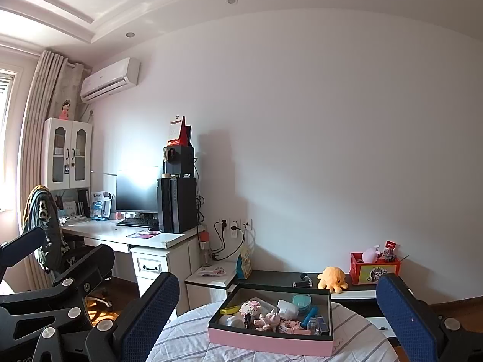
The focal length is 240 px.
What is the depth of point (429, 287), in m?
1.575
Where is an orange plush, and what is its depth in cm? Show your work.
Location: (332, 277)
Endpoints: (317, 279), (346, 280)
Size in pixels = sqrt((346 - 317)^2 + (280 - 279)^2) = 29 px
True size: about 18.2 cm
Depth = focal length * true size / size in pixels = 240 * 18.2 / 29 = 150.6 cm
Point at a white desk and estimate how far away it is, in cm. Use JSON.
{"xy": [153, 238], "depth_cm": 132.4}
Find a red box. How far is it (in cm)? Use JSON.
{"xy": [374, 271], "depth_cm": 142.2}
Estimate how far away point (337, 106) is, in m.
1.570
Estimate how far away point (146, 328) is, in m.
0.080
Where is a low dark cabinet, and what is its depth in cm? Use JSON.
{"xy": [280, 277], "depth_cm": 161.7}
